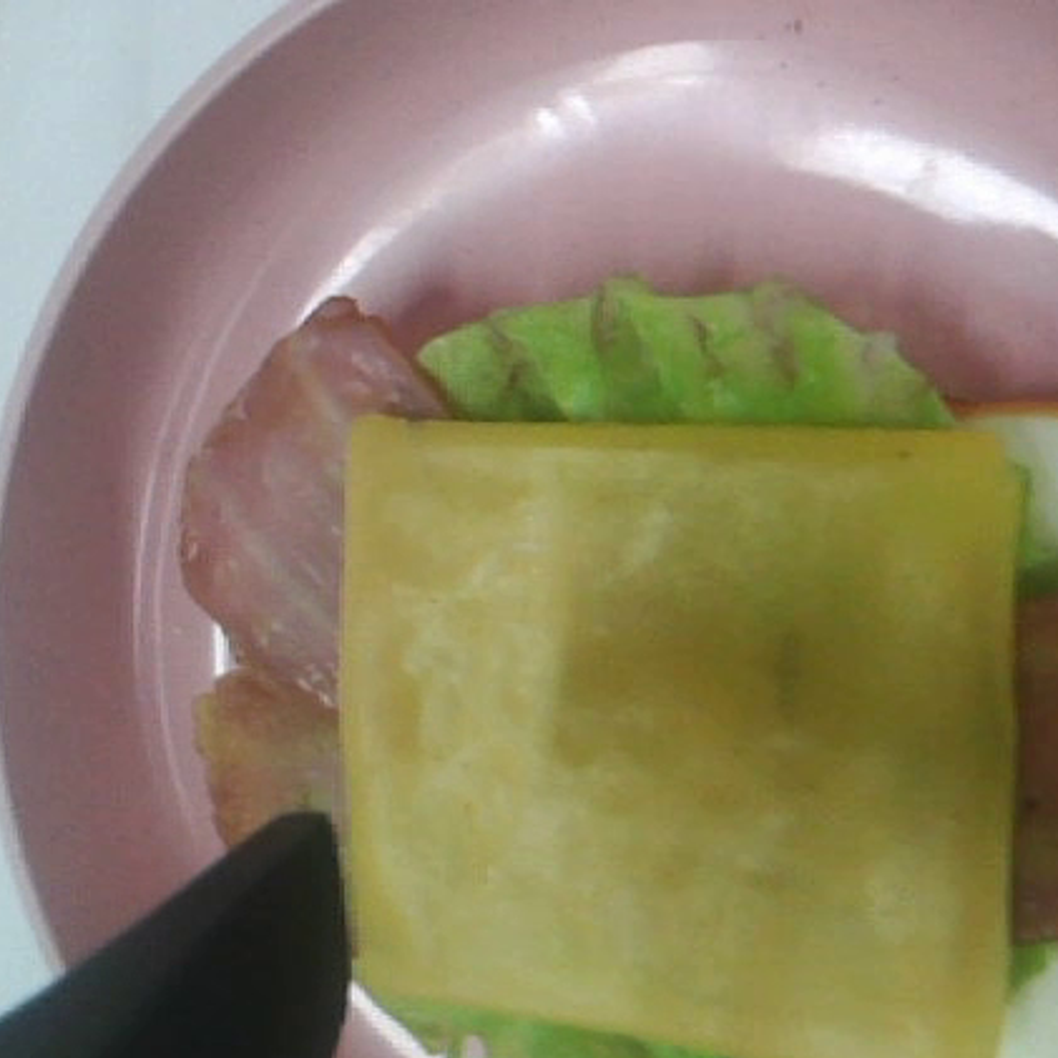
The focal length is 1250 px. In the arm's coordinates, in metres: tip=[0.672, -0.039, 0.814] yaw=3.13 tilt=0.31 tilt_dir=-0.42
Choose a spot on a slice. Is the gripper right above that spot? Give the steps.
Slice: at (682, 702)
Where the gripper would land: (774, 776)
Gap right in the image ≈ -0.011 m
Gap up in the image ≈ 0.008 m
Image right, in the arm's axes = (cos(yaw), sin(yaw)) = (cos(3.13), sin(3.13)) = (-1.000, 0.012)
Image up, in the arm's axes = (-sin(yaw), cos(yaw)) = (-0.012, -1.000)
Move = gap right × image right + gap up × image up = -0.011 × (-1.000, 0.012) + 0.008 × (-0.012, -1.000) = (0.011, -0.008) m
Target = tip + move = (0.672, -0.039) + (0.011, -0.008) = (0.683, -0.047) m
Length of the move = √(0.011² + (-0.008)²) = 0.014 m
Lined up (within 0.02 m)? 0.014 < 0.02, so yes
